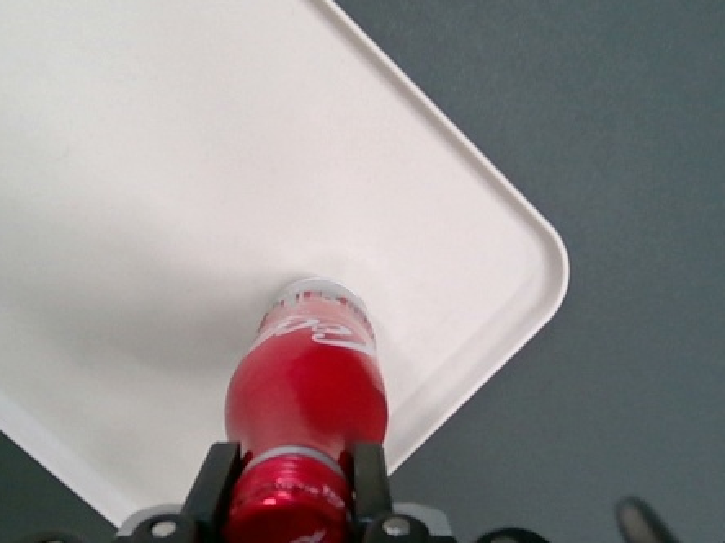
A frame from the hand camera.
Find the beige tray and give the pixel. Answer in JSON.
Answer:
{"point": [44, 145]}
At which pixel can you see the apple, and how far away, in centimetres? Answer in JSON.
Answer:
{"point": null, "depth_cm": null}
